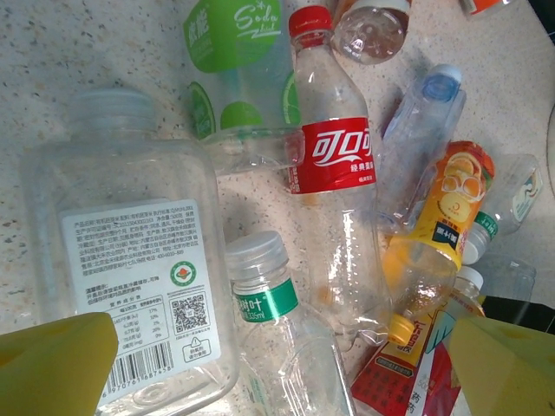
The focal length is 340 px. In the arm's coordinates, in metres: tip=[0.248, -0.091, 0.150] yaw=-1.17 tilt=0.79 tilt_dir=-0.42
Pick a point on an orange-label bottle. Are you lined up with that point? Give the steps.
Orange-label bottle: at (465, 171)
Spot straight below the gripper: (176, 282)
Offset right in the picture ≈ 0.268 m
Offset up in the picture ≈ 0.076 m
Picture right, in the arm's axes = (cos(yaw), sin(yaw)) = (cos(-1.17), sin(-1.17)) = (0.390, -0.921)
Picture up, in the arm's axes = (-sin(yaw), cos(yaw)) = (0.921, 0.390)
Move = offset right * picture right + offset up * picture up = 0.268 * (0.390, -0.921) + 0.076 * (0.921, 0.390) = (0.175, -0.217) m
New position = tip + move = (0.248, -0.091) + (0.175, -0.217) = (0.423, -0.308) m
Length of the move = sqrt(0.175^2 + (-0.217)^2) = 0.279 m
Lined up (within 0.02 m)? 0.279 >= 0.02, so no
